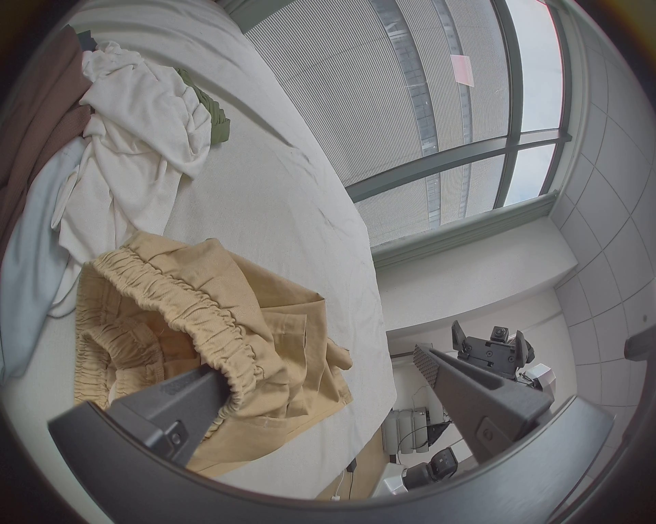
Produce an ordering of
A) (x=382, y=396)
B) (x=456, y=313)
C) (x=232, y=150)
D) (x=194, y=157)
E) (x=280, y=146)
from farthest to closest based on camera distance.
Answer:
(x=456, y=313)
(x=382, y=396)
(x=280, y=146)
(x=232, y=150)
(x=194, y=157)

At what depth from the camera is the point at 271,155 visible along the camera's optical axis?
1.296 ft

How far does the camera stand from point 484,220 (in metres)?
1.486

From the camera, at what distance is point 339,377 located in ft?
1.223

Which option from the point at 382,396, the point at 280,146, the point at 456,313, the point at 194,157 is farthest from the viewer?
the point at 456,313

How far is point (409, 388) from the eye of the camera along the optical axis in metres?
2.007

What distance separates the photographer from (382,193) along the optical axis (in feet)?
4.634

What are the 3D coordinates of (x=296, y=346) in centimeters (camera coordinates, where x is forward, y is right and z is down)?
(15.8, -3.0, 8.1)

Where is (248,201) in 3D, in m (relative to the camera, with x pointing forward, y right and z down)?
(0.286, -0.139, -0.107)

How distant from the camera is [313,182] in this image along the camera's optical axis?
620 mm

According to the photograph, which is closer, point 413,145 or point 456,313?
point 413,145

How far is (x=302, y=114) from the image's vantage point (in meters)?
0.921

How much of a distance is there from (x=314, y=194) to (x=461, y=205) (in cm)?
172.5

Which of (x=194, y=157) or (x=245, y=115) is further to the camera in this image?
(x=245, y=115)

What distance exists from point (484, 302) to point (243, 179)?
2.338 meters

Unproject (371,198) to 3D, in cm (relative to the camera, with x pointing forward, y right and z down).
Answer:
(145.4, 37.8, -54.9)

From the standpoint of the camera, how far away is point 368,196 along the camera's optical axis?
1395mm

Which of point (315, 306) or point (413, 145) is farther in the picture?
point (413, 145)

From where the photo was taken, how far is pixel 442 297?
176.0 cm

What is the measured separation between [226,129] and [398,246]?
1.845 m

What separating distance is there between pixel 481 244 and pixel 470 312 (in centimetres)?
84.3

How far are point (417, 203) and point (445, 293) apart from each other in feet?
3.461

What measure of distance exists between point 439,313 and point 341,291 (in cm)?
172.4
